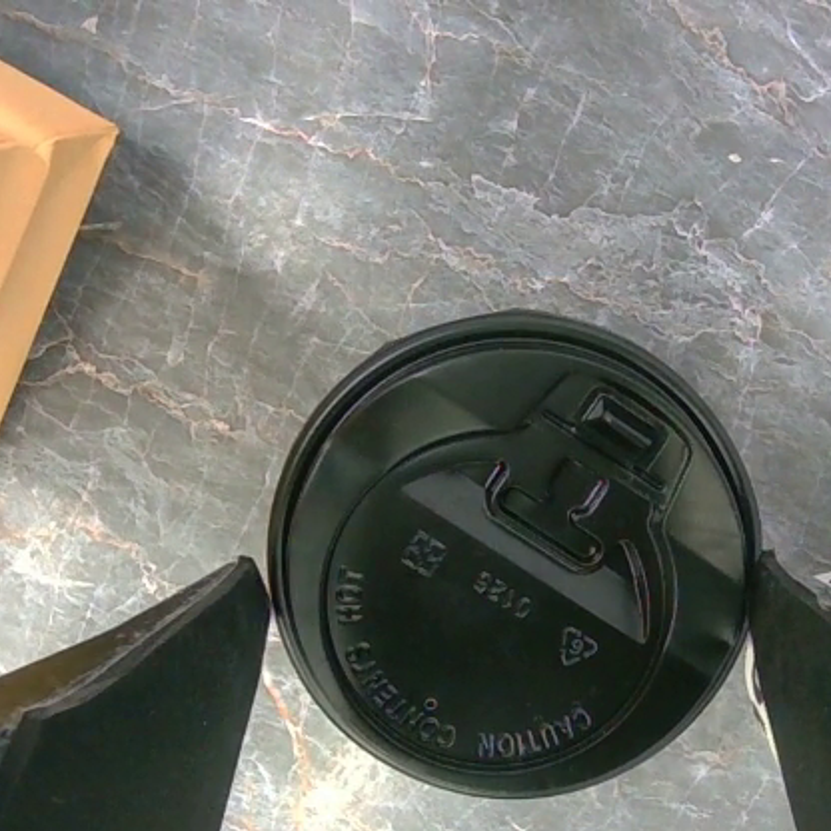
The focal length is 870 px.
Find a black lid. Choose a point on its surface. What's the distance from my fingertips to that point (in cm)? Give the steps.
Where the fingertips would meet: at (506, 580), depth: about 15.0 cm
Black lid: at (516, 544), depth: about 14.3 cm
Ahead = object depth - fingertip depth = 14.3 - 15.0 = -0.7 cm
Right of the fingertips: about 0.2 cm
Down from the fingertips: about -0.7 cm
Straight-line distance = sqrt(ahead^2 + right^2 + down^2) = sqrt((-0.7)^2 + 0.2^2 + (-0.7)^2) = 1.0 cm
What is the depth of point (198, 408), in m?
0.260
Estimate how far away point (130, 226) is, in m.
0.253
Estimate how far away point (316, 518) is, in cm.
14.3
